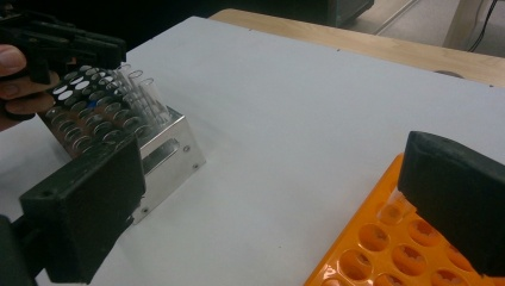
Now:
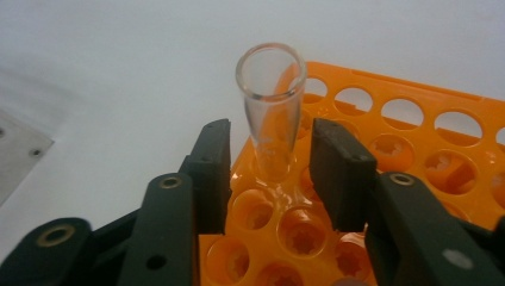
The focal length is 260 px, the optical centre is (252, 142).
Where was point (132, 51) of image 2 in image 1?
[266, 110]
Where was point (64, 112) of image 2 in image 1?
[214, 142]
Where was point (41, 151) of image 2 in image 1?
[198, 166]
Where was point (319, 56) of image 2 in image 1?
hidden
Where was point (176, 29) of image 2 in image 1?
[300, 101]
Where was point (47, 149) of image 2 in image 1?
[201, 165]
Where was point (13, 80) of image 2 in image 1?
[179, 112]
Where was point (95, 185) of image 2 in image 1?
[234, 199]
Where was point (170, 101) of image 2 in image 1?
[293, 153]
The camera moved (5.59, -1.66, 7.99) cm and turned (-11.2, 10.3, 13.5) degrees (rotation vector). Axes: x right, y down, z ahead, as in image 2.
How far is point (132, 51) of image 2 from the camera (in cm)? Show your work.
Same point in image 1: (266, 110)
Lens distortion: small
Corrected for the turn = (266, 110) rotated by (11.2, -10.3, -13.5) degrees = (204, 59)
Parallax in x = 204 - 132 = 72 px
Pixels from centre = 204 - 252 = -48 px
Depth = (focal length * move right - pixels from centre * move ahead) / parallax = (260 * 5.59 - (-48) * 7.99) / 72 = (1453.4 - (-383.52)) / 72 = 1836.92 / 72 = 25.5 cm
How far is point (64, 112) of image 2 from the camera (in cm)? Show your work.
Same point in image 1: (214, 142)
Lens distortion: small
Corrected for the turn = (214, 142) rotated by (11.2, -10.3, -13.5) degrees = (159, 105)
Parallax in x = 159 - 64 = 95 px
Pixels from centre = 159 - 252 = -93 px
Depth = (focal length * move right - pixels from centre * move ahead) / parallax = (260 * 5.59 - (-93) * 7.99) / 95 = (1453.4 - (-743.07)) / 95 = 2196.47 / 95 = 23.1 cm
